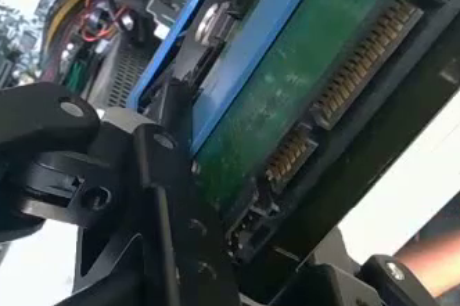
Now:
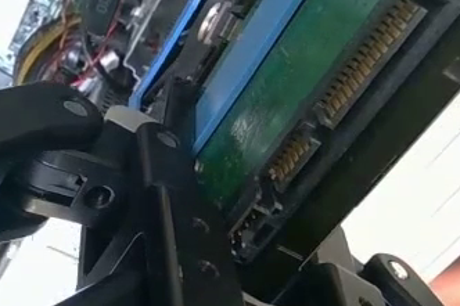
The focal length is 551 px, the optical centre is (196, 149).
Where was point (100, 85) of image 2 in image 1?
[117, 43]
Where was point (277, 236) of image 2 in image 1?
moved
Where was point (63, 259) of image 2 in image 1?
hidden
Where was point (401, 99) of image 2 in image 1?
on the gripper
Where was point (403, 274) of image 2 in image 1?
on the gripper
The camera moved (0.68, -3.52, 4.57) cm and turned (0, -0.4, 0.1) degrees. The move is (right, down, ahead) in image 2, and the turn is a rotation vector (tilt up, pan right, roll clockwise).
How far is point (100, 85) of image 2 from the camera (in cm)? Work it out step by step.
In image 1: (117, 43)
Lens distortion: small
Corrected for the turn = (117, 43) rotated by (0, 0.4, -0.1) degrees = (121, 43)
Disparity in y = 43 - 85 = -42 px
Pixels from centre = 43 - 149 = -106 px
Depth = (focal length × move down - pixels from centre × move ahead) / disparity = (551 × (-3.52) - (-106) × 4.57) / (-42) = (-1939.52 - (-484.42)) / (-42) = -1455.1 / (-42) = 34.6 cm
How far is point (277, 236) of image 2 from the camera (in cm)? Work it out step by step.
In image 1: it moved, so can't triangulate
Estimated depth ≈ 11.0 cm
